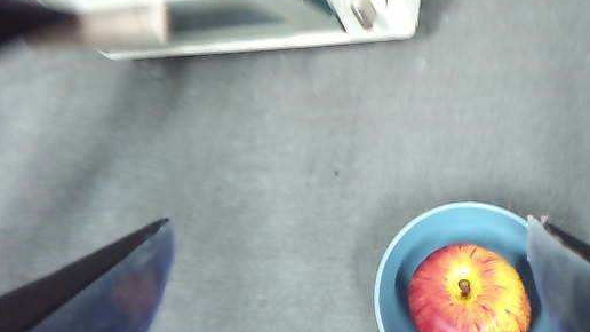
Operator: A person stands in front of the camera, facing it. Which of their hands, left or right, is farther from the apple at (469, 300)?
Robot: Right
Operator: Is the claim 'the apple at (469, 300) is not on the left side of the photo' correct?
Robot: Yes
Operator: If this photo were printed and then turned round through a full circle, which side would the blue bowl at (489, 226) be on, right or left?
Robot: Right
